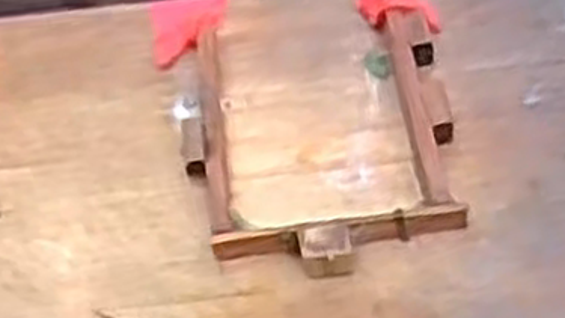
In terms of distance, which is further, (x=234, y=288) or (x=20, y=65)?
(x=20, y=65)

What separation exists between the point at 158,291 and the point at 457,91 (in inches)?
6.61

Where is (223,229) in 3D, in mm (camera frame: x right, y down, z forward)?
(-25, 30, 492)

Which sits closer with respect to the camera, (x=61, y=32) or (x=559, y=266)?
(x=559, y=266)

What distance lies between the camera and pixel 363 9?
1.873 feet

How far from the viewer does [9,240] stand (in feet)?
1.682

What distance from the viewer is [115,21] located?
572 mm

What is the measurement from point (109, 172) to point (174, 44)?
0.072m

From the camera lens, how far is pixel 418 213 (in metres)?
0.497

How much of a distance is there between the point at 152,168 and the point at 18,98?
0.079m

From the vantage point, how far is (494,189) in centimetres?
51.4

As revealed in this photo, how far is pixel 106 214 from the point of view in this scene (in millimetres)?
519

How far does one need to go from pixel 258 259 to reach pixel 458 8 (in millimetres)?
170

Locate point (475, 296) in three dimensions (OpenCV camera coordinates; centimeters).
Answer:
(8.2, 5.8, 48.4)

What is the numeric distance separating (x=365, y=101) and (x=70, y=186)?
14.2 centimetres

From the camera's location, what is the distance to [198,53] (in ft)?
1.810

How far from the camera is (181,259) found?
50.5 centimetres

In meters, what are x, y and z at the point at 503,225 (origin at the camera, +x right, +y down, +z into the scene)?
(0.098, 0.029, 0.505)

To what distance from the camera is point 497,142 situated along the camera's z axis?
525 millimetres

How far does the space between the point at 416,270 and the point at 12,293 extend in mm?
175
